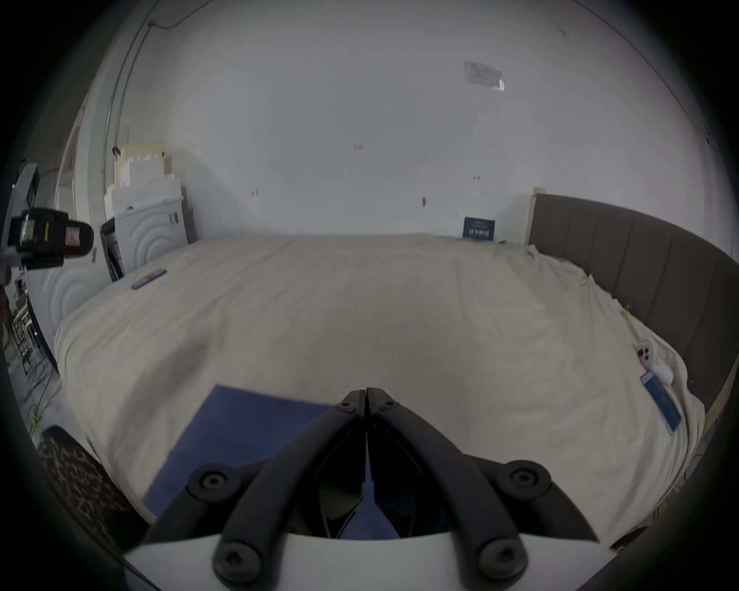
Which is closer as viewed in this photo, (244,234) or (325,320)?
(325,320)

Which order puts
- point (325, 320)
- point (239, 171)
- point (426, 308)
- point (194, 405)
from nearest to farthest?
point (194, 405)
point (325, 320)
point (426, 308)
point (239, 171)

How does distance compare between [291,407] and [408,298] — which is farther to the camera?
[408,298]

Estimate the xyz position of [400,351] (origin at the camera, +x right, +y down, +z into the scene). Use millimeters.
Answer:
(45, 81, 311)

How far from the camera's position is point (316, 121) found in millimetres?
903

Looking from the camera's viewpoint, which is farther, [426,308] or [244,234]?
[244,234]

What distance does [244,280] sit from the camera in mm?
530

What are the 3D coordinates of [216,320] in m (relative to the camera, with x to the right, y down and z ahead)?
(-0.305, 0.048, 0.364)

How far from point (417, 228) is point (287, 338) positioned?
37.94 inches

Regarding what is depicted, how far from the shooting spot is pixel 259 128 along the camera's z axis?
3.042ft

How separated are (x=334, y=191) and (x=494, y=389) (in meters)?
1.14

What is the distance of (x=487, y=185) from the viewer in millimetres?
945

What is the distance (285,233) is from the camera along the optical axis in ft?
3.97

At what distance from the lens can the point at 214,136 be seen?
3.109 ft

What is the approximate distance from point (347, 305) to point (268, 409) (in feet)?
0.83

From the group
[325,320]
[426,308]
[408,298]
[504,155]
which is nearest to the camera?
[325,320]

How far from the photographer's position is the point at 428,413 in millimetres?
220

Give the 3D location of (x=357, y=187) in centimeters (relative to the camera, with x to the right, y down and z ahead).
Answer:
(-6.6, -56.8, 105.0)

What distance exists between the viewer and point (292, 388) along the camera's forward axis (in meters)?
0.25

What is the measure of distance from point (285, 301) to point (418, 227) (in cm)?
88.0

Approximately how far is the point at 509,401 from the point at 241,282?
614 mm

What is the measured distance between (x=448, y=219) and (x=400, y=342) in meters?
0.95

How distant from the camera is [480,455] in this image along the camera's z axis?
166 mm
